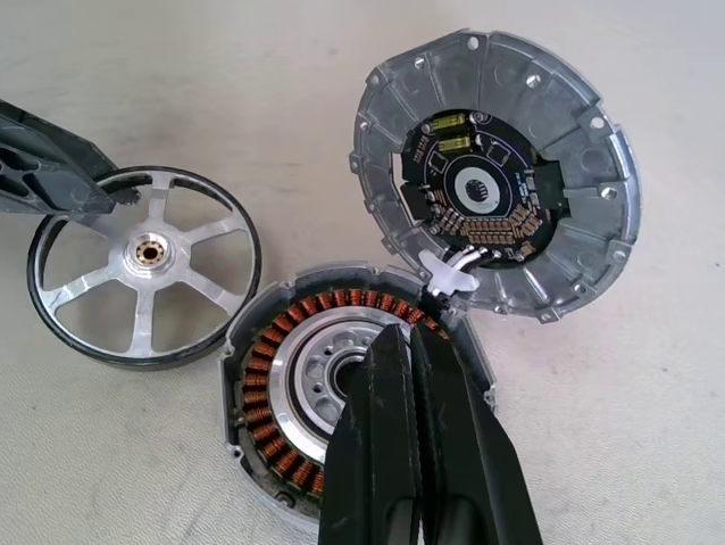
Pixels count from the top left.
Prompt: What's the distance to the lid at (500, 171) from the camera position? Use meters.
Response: approximately 0.128 meters

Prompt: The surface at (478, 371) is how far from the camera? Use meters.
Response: approximately 0.154 meters

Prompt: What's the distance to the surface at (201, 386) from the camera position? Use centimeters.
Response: approximately 16.7 centimeters

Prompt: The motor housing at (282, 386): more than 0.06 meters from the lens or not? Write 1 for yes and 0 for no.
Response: 1

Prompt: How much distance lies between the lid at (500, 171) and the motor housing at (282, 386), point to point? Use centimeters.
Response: approximately 9.6 centimeters

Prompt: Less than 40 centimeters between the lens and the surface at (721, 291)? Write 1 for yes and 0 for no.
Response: 1

